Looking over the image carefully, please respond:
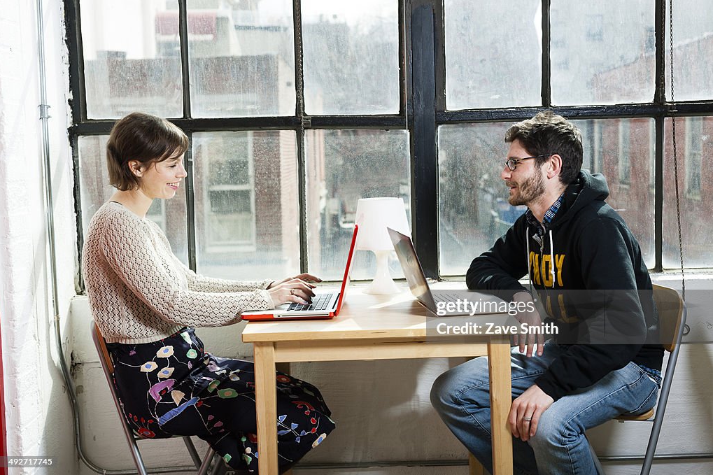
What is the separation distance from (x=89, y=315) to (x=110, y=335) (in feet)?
2.19

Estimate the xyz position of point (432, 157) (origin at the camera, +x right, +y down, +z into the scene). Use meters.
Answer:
(0.32, -0.34, 2.74)

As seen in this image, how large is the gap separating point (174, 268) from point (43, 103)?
0.87 m

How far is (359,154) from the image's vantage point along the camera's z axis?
2.77m

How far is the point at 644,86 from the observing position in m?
2.74

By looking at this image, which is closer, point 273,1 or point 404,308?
point 404,308

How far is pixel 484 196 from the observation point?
9.15ft

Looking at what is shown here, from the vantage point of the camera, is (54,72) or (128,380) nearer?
(128,380)

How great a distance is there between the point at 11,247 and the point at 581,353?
1.89m

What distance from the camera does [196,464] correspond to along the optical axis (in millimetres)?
2398

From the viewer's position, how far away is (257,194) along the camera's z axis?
9.09 ft

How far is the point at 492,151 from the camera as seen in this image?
9.08ft

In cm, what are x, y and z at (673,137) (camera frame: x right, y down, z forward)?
(134, -42, 273)

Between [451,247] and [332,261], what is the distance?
53cm

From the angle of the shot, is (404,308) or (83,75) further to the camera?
(83,75)

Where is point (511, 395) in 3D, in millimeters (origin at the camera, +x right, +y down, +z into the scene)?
(505, 514, 2096)

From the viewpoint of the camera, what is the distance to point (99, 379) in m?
2.66

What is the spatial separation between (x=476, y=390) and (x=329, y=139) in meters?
1.21

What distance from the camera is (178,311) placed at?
6.57 feet

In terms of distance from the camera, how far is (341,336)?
74.2 inches

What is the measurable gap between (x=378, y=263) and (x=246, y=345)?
2.21 feet
